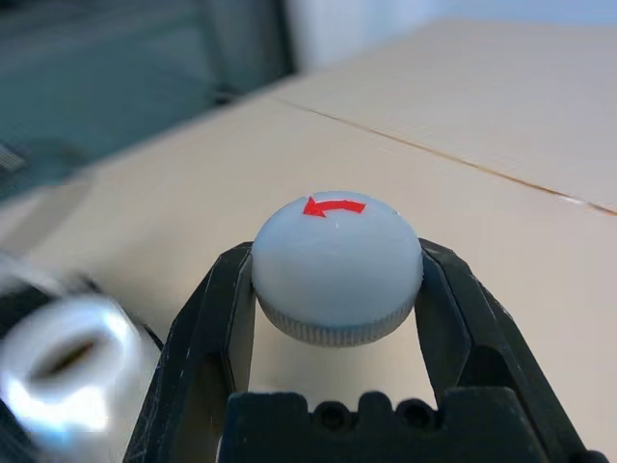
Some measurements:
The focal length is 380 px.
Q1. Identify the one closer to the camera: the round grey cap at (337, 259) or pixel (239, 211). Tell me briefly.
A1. Going with the round grey cap at (337, 259).

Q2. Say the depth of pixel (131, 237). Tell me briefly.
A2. About 18.3 inches from the camera.

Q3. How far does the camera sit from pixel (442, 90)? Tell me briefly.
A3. Close to 26.4 inches.

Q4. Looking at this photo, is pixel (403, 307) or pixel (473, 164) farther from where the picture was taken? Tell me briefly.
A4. pixel (473, 164)

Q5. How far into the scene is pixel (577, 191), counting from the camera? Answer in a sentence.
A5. The depth is 15.8 inches.

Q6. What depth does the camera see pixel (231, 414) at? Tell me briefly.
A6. 2.4 inches or so.

